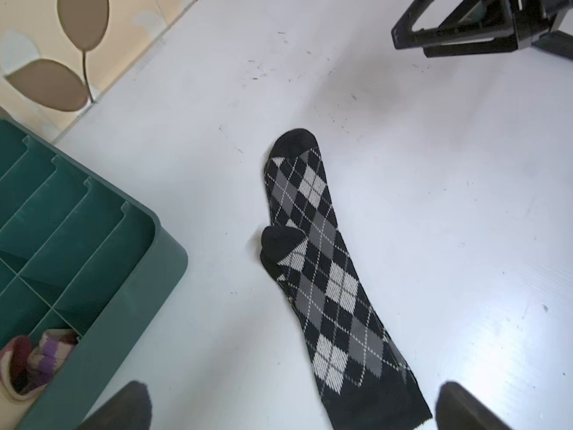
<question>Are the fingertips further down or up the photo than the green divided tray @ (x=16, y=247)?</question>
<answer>Down.</answer>
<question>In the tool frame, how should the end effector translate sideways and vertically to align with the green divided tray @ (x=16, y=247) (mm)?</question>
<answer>Left 306 millimetres and down 72 millimetres.</answer>
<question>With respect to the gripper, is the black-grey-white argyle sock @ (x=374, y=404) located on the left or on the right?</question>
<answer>Right.</answer>
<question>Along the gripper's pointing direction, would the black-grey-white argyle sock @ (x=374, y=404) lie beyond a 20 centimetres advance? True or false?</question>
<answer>False.</answer>
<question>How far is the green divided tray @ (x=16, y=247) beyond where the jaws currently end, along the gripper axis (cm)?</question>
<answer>22.6 centimetres.</answer>
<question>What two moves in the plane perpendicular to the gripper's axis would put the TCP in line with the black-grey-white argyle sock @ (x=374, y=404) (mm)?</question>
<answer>Right 74 millimetres and down 158 millimetres.</answer>
